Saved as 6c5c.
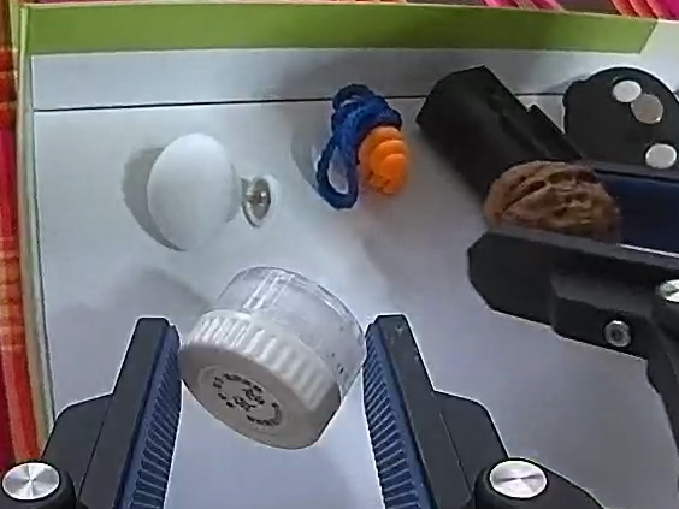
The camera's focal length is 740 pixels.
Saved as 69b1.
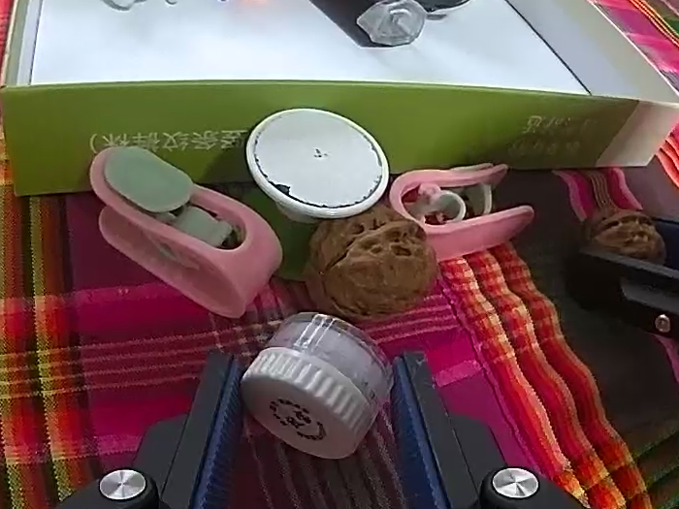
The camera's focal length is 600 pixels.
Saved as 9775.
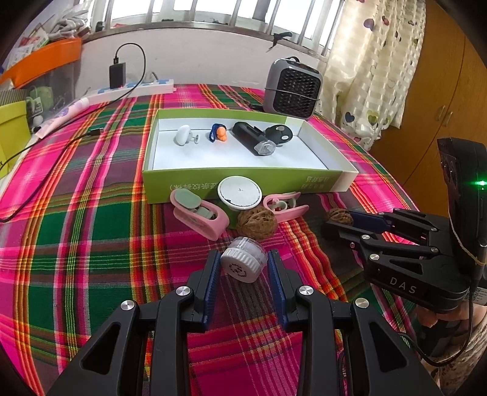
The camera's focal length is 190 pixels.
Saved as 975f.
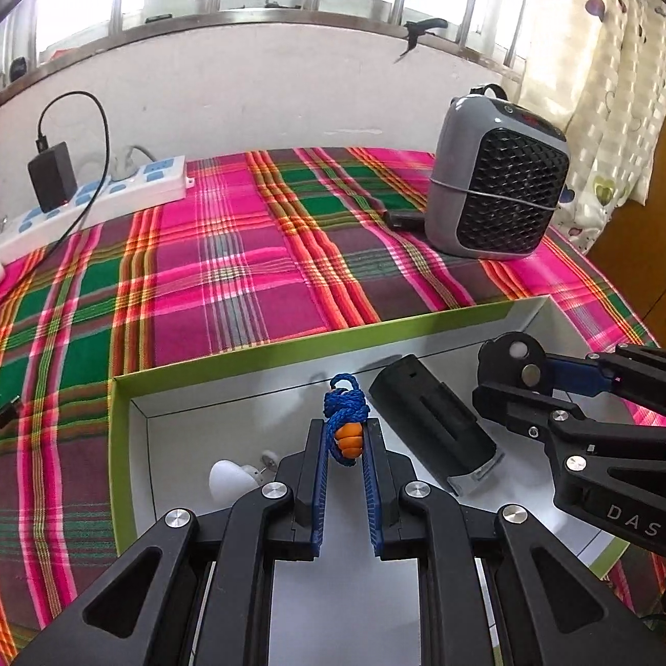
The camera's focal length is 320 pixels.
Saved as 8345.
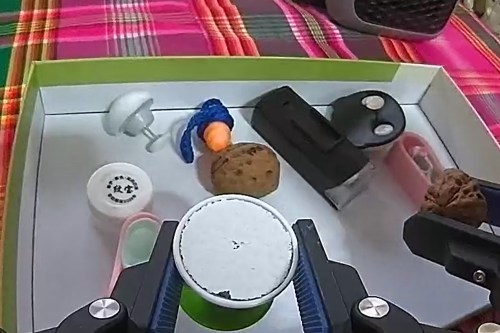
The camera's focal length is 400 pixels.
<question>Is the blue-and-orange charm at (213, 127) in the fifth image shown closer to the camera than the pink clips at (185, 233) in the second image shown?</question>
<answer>No</answer>
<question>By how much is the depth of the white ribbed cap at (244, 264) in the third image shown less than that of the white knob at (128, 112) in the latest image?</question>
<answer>68 mm</answer>
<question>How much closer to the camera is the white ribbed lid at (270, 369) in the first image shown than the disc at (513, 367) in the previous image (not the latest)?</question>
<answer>32 mm</answer>
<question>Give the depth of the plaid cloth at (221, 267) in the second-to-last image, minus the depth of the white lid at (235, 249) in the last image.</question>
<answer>93 mm</answer>
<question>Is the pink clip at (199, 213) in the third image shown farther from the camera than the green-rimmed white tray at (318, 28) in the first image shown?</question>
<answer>No</answer>
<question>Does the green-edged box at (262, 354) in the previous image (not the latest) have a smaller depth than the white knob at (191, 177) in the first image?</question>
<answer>Yes</answer>
